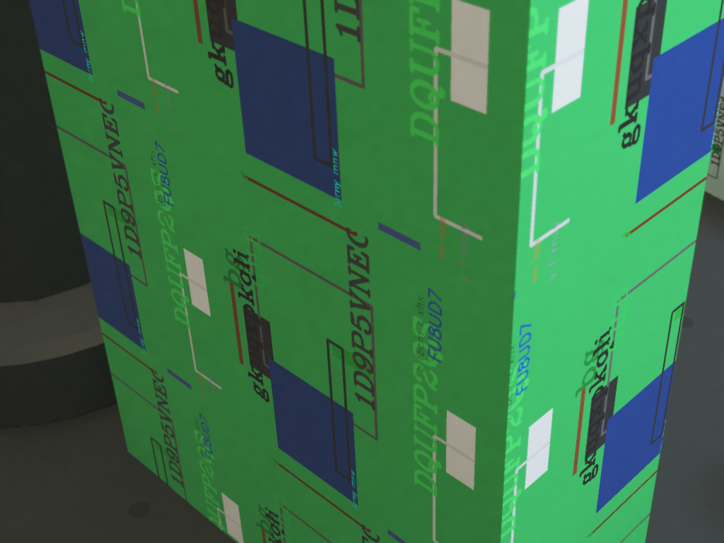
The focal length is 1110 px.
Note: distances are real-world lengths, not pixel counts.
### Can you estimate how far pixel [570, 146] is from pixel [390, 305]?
Approximately 5.4 cm.

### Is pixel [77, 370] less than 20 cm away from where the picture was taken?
No.

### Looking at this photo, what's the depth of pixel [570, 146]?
Approximately 19.1 cm.

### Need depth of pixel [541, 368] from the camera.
Approximately 21.6 cm.

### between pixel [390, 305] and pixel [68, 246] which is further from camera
Pixel [68, 246].

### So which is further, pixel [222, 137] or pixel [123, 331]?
Pixel [123, 331].

